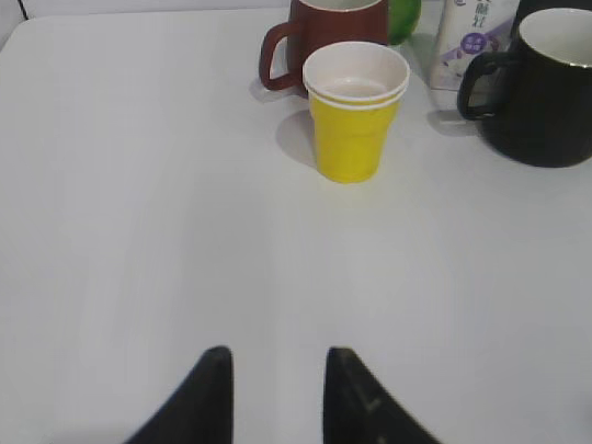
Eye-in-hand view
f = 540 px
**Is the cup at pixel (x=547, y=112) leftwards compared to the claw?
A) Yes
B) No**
B

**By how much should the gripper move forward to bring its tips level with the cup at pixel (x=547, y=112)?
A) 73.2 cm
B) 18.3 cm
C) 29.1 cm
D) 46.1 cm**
C

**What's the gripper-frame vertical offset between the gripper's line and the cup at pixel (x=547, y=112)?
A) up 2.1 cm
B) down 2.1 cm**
A

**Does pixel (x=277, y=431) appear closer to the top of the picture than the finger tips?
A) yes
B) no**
B

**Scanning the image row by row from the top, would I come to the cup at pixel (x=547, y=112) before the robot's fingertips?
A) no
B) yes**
B

